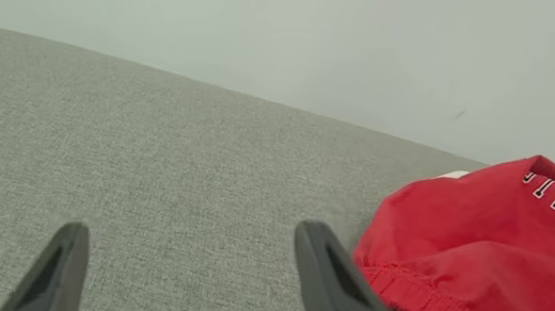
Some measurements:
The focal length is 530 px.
Prompt: From where the camera stands, is the spot at <249, 4> or the spot at <96, 100> closer?
Response: spot at <96, 100>

Prompt: Tell me if the spot at <222, 164> is nearer to the camera than 640 millimeters. Return a boolean.
Response: True

Prompt: How far does the spot at <446, 92> lie from the point of view of this shot? I need it in mm.
Response: 664

Prompt: Of the two, the spot at <130, 178> and the spot at <197, 140>, which one is farther back?
Response: spot at <197, 140>

